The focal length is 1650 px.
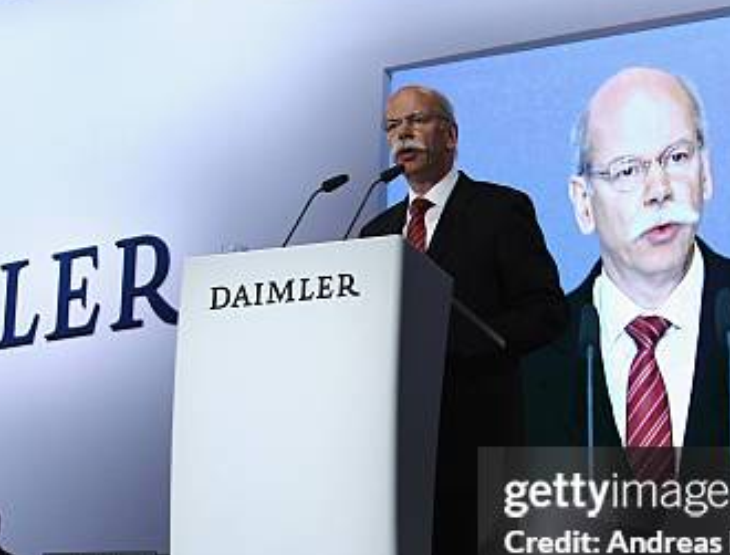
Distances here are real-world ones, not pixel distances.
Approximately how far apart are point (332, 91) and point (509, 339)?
5013mm

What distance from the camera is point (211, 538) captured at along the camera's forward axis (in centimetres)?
250

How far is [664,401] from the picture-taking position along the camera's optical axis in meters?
6.45

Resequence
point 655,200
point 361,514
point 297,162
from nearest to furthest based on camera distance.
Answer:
point 361,514 → point 655,200 → point 297,162

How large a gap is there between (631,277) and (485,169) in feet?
2.54

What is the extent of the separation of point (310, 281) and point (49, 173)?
605 cm

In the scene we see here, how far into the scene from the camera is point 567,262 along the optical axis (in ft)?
21.7

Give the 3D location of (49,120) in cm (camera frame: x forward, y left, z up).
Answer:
(844, 160, 80)

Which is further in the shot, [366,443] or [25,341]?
[25,341]

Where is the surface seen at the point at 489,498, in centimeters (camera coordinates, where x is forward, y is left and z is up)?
(295, -22, -40)

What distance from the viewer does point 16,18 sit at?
8721 mm

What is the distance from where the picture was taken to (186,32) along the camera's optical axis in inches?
319

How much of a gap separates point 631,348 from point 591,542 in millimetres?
820

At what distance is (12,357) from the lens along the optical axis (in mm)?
8302

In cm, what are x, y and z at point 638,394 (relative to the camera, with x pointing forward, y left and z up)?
(650, -107, -46)

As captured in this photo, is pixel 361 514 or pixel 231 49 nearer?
pixel 361 514

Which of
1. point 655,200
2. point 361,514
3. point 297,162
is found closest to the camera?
point 361,514

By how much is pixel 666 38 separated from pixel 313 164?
175 centimetres

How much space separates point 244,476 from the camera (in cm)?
250

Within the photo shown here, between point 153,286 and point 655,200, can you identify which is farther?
point 153,286

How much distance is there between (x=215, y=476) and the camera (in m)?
2.51

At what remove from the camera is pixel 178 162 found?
26.2 ft

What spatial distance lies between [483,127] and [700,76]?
91 centimetres
